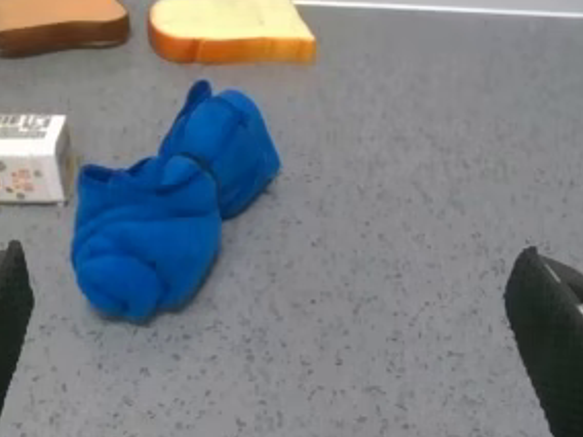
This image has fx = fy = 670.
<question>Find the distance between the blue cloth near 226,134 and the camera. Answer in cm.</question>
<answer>About 37.0 centimetres.</answer>
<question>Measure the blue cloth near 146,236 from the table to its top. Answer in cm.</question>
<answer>About 5.3 centimetres.</answer>
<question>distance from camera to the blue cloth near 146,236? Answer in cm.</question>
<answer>About 32.0 centimetres.</answer>
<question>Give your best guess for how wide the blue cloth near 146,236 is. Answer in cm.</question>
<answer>About 7.2 centimetres.</answer>
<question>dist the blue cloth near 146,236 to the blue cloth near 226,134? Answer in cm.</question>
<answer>About 8.9 centimetres.</answer>
